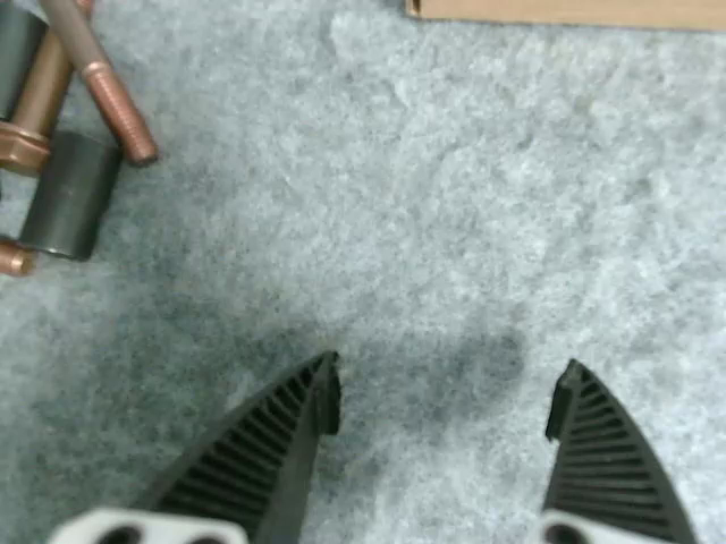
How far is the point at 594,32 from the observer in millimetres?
149

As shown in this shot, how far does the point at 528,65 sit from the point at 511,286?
2.55 inches

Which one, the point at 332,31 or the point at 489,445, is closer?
the point at 489,445

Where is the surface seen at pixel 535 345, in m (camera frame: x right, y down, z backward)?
(0.042, 0.019, -0.136)

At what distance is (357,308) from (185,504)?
2.78 inches

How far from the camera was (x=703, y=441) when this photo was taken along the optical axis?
12.9cm

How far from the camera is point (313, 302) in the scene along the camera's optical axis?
0.464 ft

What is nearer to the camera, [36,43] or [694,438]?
[694,438]

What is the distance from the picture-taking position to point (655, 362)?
0.436 feet

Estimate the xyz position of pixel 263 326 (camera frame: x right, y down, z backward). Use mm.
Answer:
(-31, 15, -142)

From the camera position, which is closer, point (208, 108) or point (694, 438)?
point (694, 438)

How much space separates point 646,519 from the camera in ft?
0.258

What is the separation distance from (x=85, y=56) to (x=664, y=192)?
165 millimetres

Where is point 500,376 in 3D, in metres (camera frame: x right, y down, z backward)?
(0.033, 0.028, -0.135)

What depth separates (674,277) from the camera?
0.136m

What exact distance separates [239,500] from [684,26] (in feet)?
0.544

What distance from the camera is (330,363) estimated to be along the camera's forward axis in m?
0.119

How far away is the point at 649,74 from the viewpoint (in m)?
0.145

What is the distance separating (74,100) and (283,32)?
67mm

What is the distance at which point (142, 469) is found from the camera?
13.9 centimetres

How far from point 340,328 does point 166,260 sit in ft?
0.178
